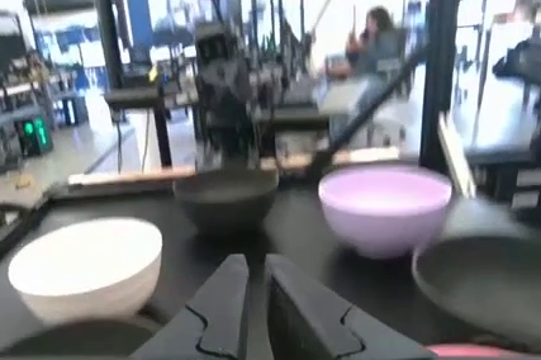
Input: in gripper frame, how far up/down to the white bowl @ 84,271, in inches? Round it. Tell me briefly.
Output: It's 7 inches down in the gripper's frame.
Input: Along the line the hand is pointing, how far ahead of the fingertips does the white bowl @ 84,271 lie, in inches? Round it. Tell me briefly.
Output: 12 inches ahead.
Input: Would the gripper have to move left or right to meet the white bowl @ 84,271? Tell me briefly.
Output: That's left.
